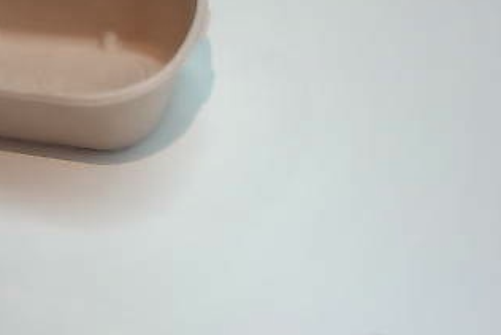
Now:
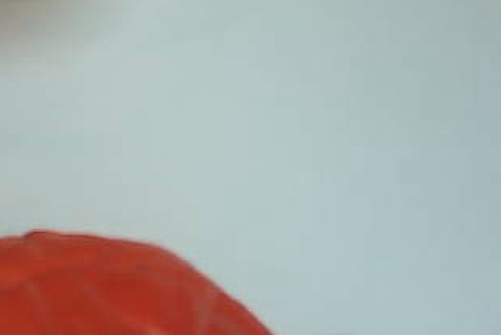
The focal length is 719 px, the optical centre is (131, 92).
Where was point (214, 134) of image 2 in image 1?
[250, 301]
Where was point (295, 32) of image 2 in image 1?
[312, 219]
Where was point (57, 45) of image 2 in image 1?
[129, 215]
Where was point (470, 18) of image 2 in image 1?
[443, 217]
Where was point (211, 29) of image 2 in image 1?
[248, 210]
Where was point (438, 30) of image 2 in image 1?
[419, 226]
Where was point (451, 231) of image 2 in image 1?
out of view
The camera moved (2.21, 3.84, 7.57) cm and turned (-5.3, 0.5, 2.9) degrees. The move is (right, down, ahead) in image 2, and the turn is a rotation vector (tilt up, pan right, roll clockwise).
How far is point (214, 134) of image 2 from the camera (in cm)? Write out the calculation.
In image 1: (250, 301)
Lens distortion: small
Corrected for the turn = (250, 301) rotated by (5.3, -0.5, -2.9) degrees = (250, 224)
Shift in y = 224 - 134 = 90 px
Pixels from centre = 224 - 92 = 132 px
Depth = (focal length · move down - pixels from centre · move ahead) / shift = (719 · 3.84 - 132 · 7.57) / 90 = (2760.96 - 999.24) / 90 = 1761.72 / 90 = 19.6 cm
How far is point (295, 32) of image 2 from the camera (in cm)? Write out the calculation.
In image 1: (312, 219)
Lens distortion: small
Corrected for the turn = (312, 219) rotated by (5.3, -0.5, -2.9) degrees = (308, 142)
Shift in y = 142 - 32 = 110 px
Pixels from centre = 142 - 92 = 50 px
Depth = (focal length · move down - pixels from centre · move ahead) / shift = (719 · 3.84 - 50 · 7.57) / 110 = (2760.96 - 378.5) / 110 = 2382.46 / 110 = 21.7 cm
